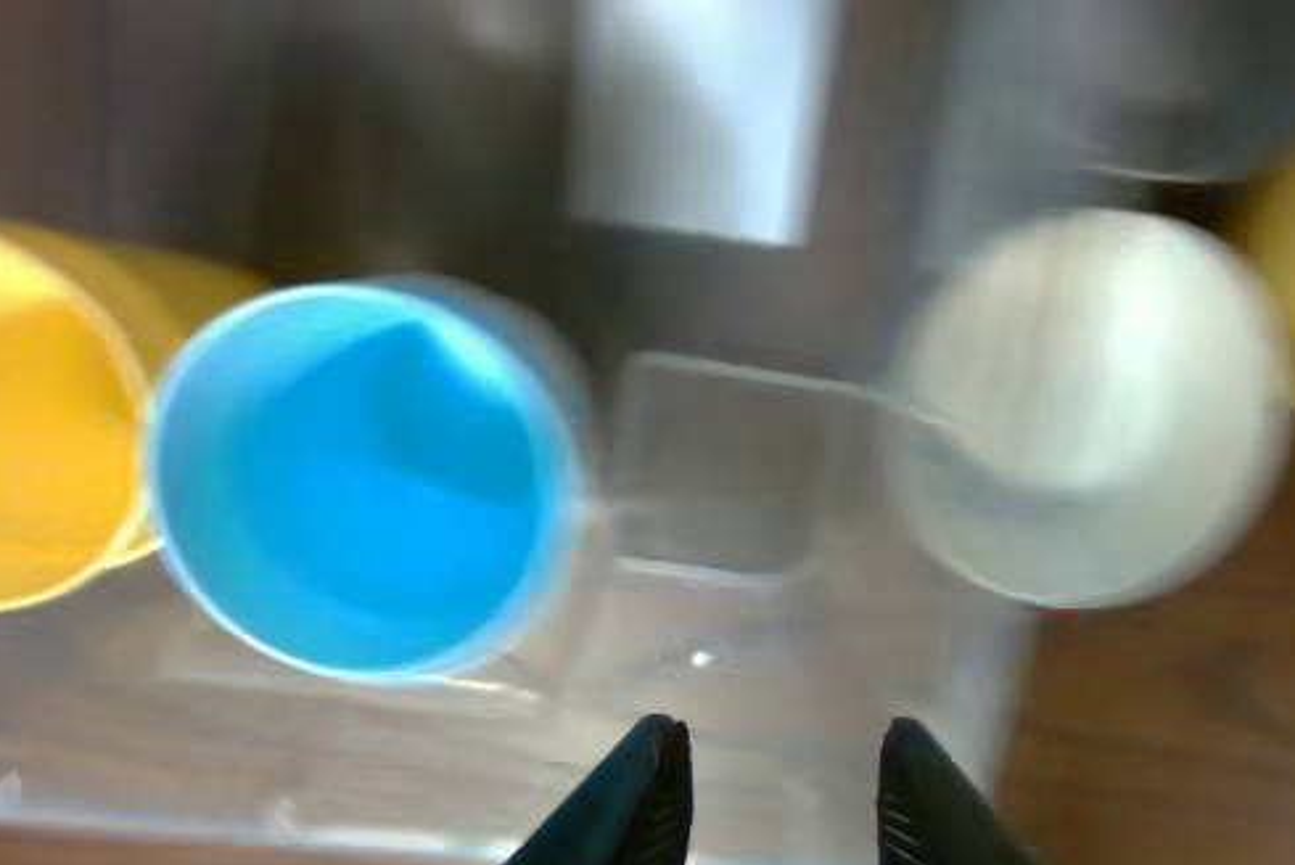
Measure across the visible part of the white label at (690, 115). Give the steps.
Real span ≈ 7.9 cm
Edges: (572, 107), (822, 125)
Span in the image = sqrt((822 - 572)^2 + (125 - 107)^2) = 251 px
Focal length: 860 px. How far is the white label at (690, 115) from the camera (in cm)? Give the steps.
Depth = focal length * real span / span in the image = 860 * 7.9 / 251 = 27.1 cm
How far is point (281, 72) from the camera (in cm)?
25.8
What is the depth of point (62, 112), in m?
0.256
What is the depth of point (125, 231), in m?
0.265
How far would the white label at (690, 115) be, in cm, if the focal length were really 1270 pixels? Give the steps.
Depth = focal length * real span / span in the image = 1270 * 7.9 / 251 = 40.0 cm
